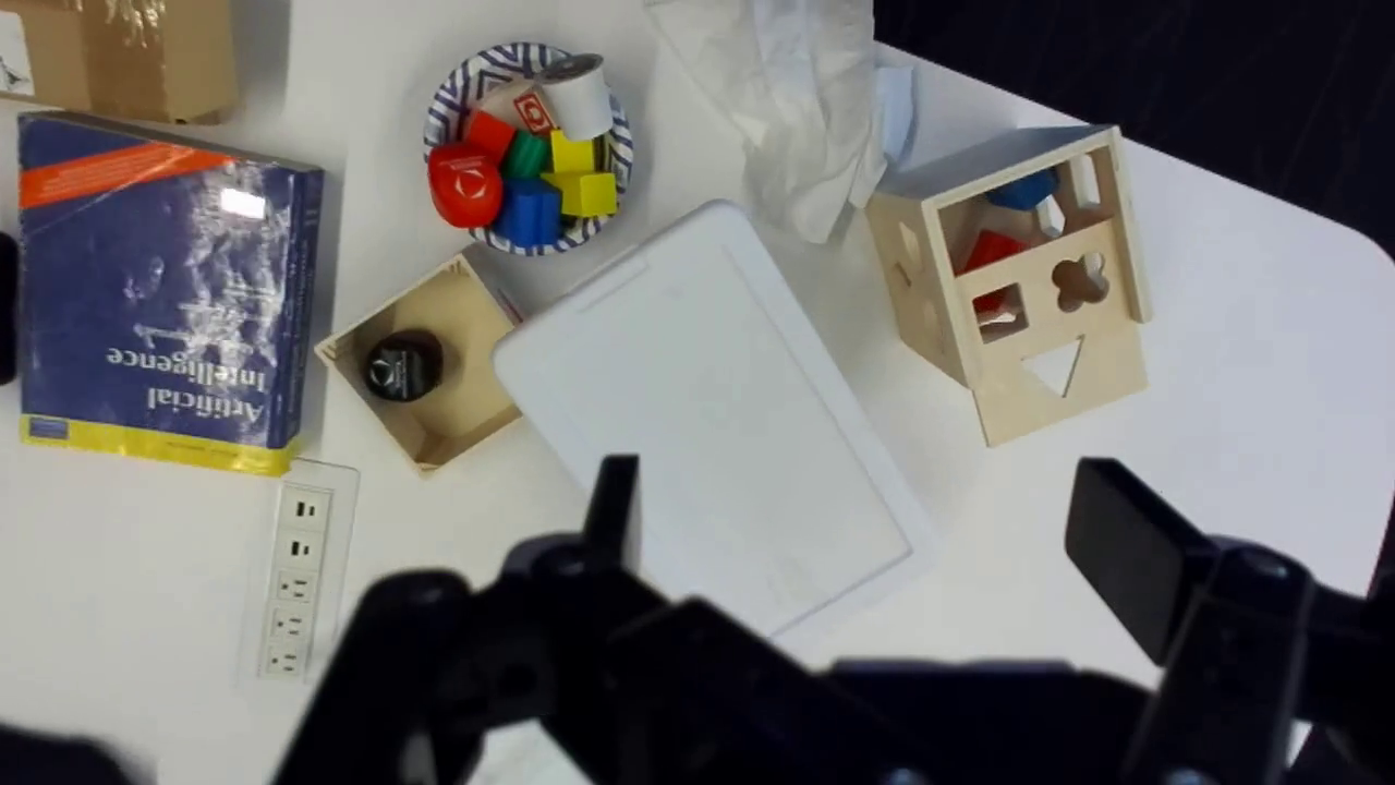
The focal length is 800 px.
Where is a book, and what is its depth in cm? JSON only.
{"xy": [154, 294], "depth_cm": 58.4}
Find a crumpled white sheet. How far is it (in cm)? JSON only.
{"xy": [801, 109], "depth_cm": 61.2}
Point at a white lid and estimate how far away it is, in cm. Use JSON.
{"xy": [708, 414], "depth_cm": 57.3}
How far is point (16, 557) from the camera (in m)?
0.679
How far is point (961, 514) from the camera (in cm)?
75.2
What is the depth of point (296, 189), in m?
0.580
